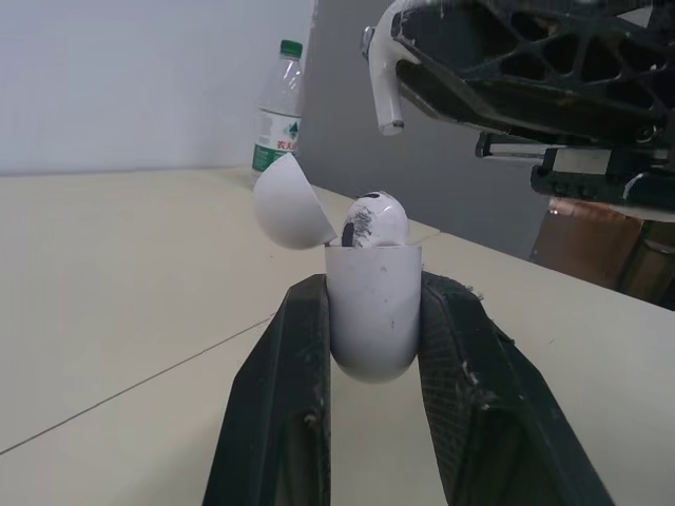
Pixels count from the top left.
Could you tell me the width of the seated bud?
12 mm
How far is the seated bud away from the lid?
20 mm
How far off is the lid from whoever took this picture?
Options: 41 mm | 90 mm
90 mm
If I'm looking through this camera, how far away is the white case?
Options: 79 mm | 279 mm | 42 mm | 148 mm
79 mm
